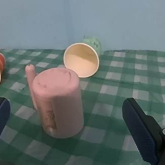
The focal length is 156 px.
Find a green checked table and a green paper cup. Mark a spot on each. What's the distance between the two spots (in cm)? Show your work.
Green checked table: at (149, 86), depth ≈ 30.9 cm
Green paper cup: at (83, 60), depth ≈ 40.6 cm
Offset in the image plane ≈ 15.1 cm
Depth offset = 40.6 − 30.9 = 9.7 cm
Straight-line distance = √(offset in the image plane² + depth offset²) = √(15.1² + 9.7²) = 17.9 cm
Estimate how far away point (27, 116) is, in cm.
27.7
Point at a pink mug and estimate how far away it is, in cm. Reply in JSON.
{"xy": [59, 102], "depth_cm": 19.4}
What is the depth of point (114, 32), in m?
0.464
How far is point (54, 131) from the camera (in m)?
0.221
